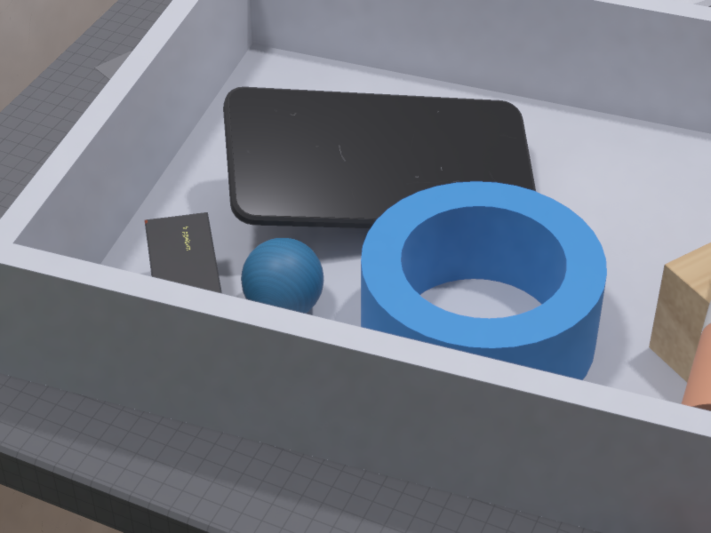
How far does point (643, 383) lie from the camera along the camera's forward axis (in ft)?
2.262

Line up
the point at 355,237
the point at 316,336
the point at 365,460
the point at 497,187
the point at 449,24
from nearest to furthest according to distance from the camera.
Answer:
the point at 316,336
the point at 365,460
the point at 497,187
the point at 355,237
the point at 449,24

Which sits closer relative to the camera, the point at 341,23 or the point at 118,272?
the point at 118,272

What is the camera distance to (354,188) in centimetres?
74.4

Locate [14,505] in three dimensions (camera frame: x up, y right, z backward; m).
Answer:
(-0.195, -0.278, -1.210)

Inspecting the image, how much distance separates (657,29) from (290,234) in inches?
8.91

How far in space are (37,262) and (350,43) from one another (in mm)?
291

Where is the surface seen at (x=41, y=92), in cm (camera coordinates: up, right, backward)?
(10.1, -18.3, -86.3)

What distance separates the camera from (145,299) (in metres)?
0.629

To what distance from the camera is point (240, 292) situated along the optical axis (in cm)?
73.5

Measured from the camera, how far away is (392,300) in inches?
26.04

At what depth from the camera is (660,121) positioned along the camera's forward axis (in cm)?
83.3

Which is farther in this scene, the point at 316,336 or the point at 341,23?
the point at 341,23

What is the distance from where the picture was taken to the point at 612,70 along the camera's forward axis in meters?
0.821

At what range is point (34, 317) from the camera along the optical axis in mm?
663

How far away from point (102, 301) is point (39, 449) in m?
0.079

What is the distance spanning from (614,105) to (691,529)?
0.301m
